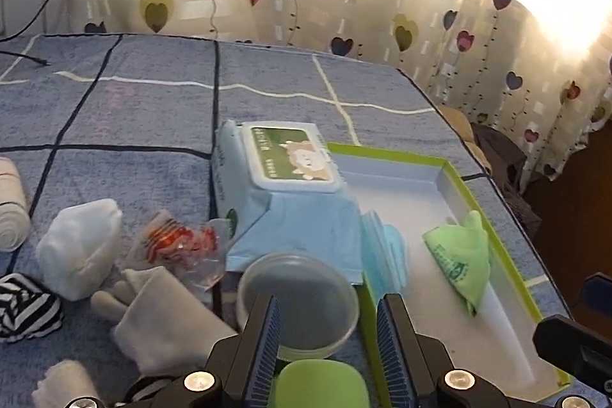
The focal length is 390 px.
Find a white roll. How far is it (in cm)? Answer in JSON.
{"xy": [1, 202], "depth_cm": 21.1}
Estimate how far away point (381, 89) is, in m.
0.608
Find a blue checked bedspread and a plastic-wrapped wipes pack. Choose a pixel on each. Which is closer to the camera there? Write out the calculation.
Blue checked bedspread: pixel (84, 122), depth ≈ 36.0 cm
Plastic-wrapped wipes pack: pixel (283, 193), depth ≈ 26.1 cm
Depths: 26.1 < 36.0
Answer: plastic-wrapped wipes pack
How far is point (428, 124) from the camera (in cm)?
54.7
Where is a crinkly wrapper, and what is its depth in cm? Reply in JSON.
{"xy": [177, 244], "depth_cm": 25.5}
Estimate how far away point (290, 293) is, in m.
0.224
